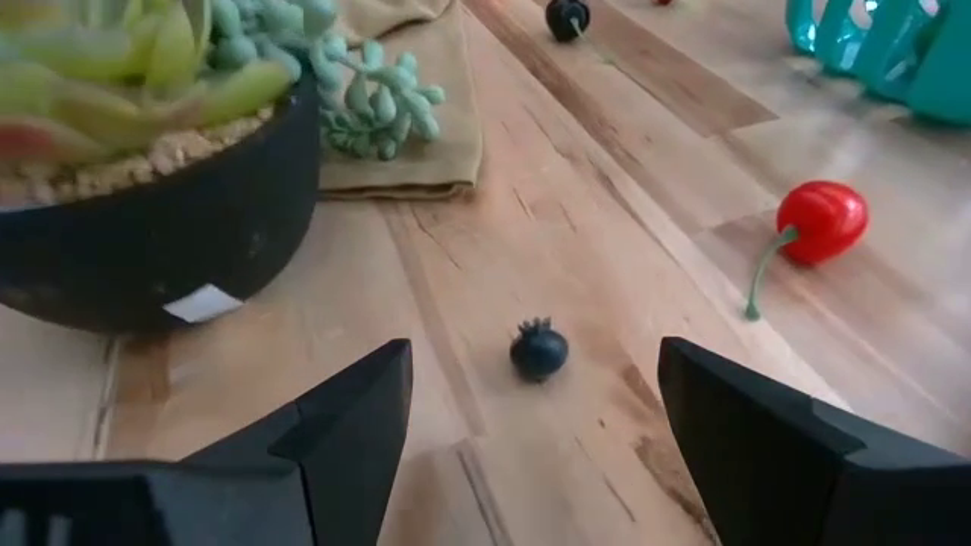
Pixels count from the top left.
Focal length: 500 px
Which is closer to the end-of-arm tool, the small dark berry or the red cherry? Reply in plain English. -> the small dark berry
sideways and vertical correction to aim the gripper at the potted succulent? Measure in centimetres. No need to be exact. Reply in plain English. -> 8 centimeters left and 3 centimeters up, then it's aligned.
